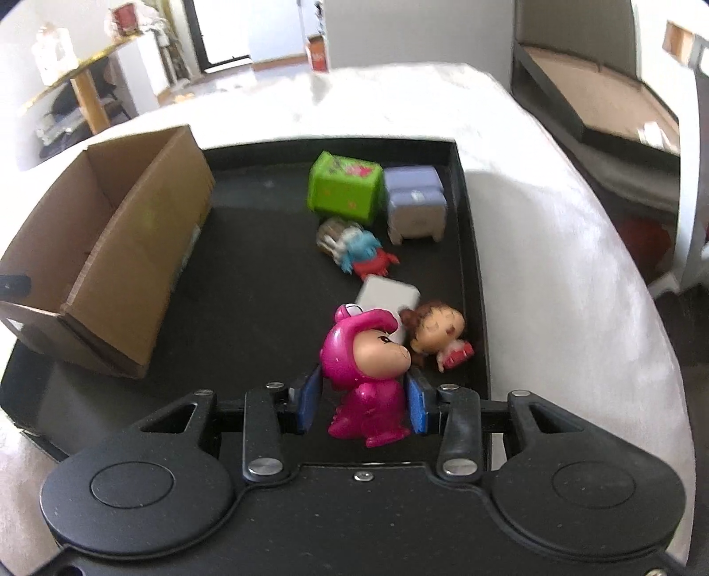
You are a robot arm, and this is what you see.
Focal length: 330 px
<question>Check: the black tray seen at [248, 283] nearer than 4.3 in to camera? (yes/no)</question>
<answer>no</answer>
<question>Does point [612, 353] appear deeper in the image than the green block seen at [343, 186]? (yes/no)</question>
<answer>no</answer>
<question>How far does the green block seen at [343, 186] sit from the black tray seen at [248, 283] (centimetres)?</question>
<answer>9.7 cm</answer>
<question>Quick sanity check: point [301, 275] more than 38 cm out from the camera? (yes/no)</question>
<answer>no</answer>
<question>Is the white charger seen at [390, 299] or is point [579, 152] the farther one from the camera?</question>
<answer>point [579, 152]</answer>
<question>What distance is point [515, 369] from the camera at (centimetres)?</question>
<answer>17.3 cm</answer>
